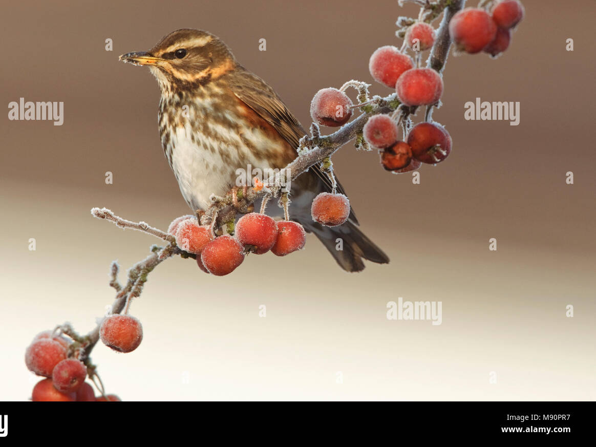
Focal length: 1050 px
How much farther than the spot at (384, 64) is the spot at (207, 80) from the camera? About 22.1 cm further away.
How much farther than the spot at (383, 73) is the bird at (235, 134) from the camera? About 20.1 cm further away.
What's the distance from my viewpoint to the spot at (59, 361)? Estimated at 41.8 cm.
